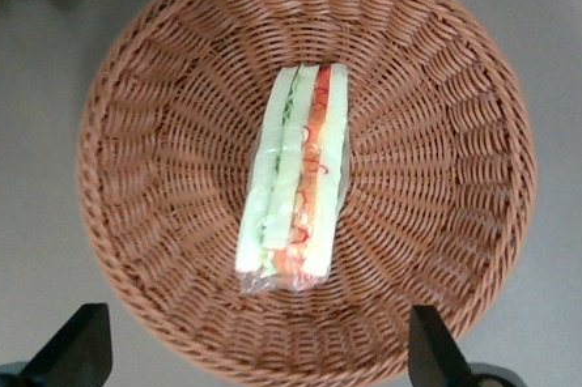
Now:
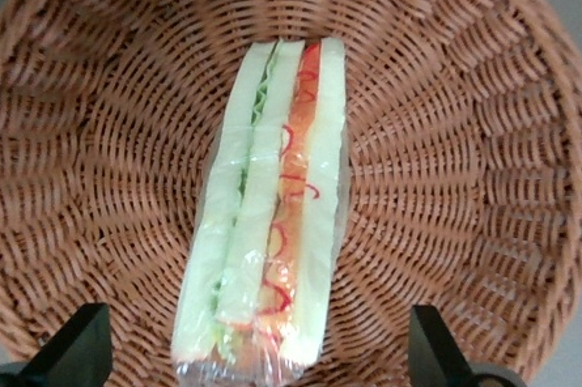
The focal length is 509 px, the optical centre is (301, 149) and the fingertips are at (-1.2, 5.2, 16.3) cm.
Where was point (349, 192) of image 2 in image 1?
[352, 173]
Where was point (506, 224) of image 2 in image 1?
[471, 197]
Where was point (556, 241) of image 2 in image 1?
[503, 207]
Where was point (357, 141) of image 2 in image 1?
[359, 137]
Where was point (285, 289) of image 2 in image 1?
[305, 229]
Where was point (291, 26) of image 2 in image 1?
[309, 54]
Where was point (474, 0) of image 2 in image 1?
[439, 35]
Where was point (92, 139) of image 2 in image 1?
[166, 138]
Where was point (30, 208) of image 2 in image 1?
[125, 188]
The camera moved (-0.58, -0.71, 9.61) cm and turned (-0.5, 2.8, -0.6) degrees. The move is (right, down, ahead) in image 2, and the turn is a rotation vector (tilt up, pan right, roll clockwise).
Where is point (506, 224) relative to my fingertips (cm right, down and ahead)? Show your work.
In image 1: (471, 197)
Lens distortion: small
Without the rotation = (471, 197) rotated by (0.5, -2.8, 0.6) degrees = (443, 193)
Shift in x = 443 - 506 = -63 px
Pixels from centre = 443 - 301 = 142 px
Depth = (focal length × move right - pixels from centre × move ahead) / shift = (509 × (-0.58) - 142 × 9.61) / (-63) = (-295.22 - 1364.62) / (-63) = -1659.84 / (-63) = 26.3 cm
Right of the camera = (x - centre x) × depth / focal length = (506 - 301) × 26.3 / 509 = 10.6 cm
Down from the camera = (y - centre y) × depth / focal length = (224 - 149) × 26.3 / 509 = 3.9 cm
Offset = (right, down, depth) - fingertips = (10.6, 3.9, 26.3) - (-1.2, 5.2, 16.3) = (11.8, -1.3, 10.0) cm
Is that point where the fingertips would close? no
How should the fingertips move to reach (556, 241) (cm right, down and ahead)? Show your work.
In image 1: (503, 207)
Lens distortion: small
Without the rotation = (503, 207) rotated by (0.5, -2.8, 0.6) degrees = (474, 203)
Shift in x = 474 - 556 = -82 px
Pixels from centre = 474 - 301 = 173 px
Depth = (focal length × move right - pixels from centre × move ahead) / shift = (509 × (-0.58) - 173 × 9.61) / (-82) = (-295.22 - 1662.53) / (-82) = -1957.75 / (-82) = 23.9 cm
Right of the camera = (x - centre x) × depth / focal length = (556 - 301) × 23.9 / 509 = 12.0 cm
Down from the camera = (y - centre y) × depth / focal length = (241 - 149) × 23.9 / 509 = 4.3 cm
Offset = (right, down, depth) - fingertips = (12.0, 4.3, 23.9) - (-1.2, 5.2, 16.3) = (13.2, -0.9, 7.6) cm
Is that point where the fingertips would close? no
